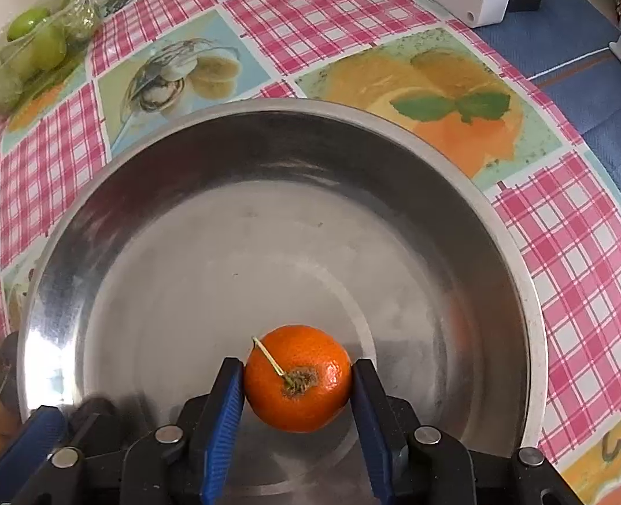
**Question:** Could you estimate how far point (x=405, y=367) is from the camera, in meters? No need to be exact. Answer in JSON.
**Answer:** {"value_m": 0.14}

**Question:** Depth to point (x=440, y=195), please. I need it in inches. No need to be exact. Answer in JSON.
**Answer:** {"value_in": 5}

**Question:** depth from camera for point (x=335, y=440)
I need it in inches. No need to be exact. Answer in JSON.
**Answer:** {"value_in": 5}

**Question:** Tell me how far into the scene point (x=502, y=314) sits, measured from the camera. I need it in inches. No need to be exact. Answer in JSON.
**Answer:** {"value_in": 5}

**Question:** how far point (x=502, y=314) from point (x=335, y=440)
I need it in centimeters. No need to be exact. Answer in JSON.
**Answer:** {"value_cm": 8}

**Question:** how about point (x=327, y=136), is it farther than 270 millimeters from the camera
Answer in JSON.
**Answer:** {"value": false}

